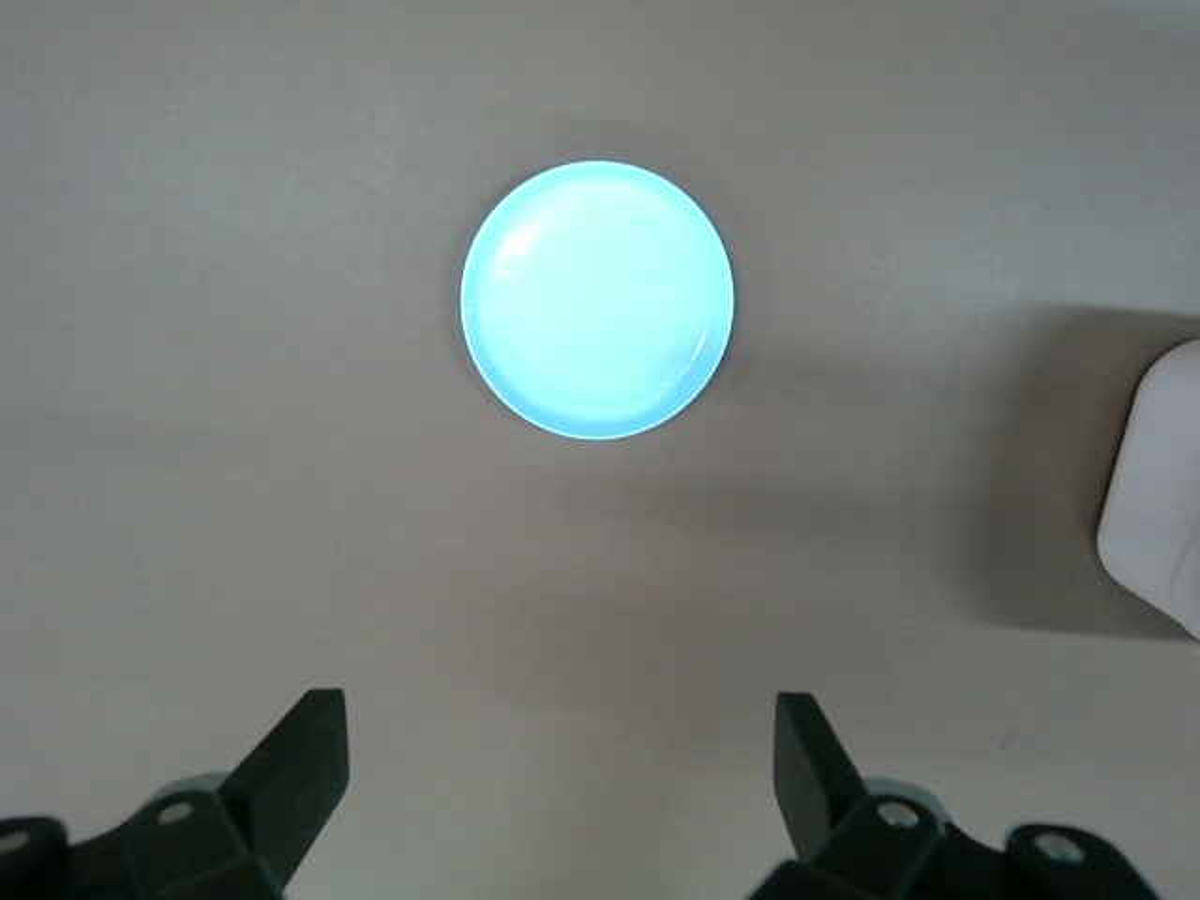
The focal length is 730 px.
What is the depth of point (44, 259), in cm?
48.6
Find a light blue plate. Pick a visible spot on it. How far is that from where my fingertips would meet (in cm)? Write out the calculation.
Where the fingertips would meet: at (560, 732), depth ~ 16.4 cm
Light blue plate: at (597, 280), depth ~ 50.1 cm
Forward = object depth - fingertip depth = 50.1 - 16.4 = 33.7 cm
Right of the fingertips ~ 0.4 cm
Down from the fingertips ~ -18.5 cm
Distance = sqrt(forward**2 + right**2 + down**2) = sqrt(33.7**2 + 0.4**2 + (-18.5)**2) = 38.4 cm
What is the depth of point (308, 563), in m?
0.55
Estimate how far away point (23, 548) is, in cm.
53.4
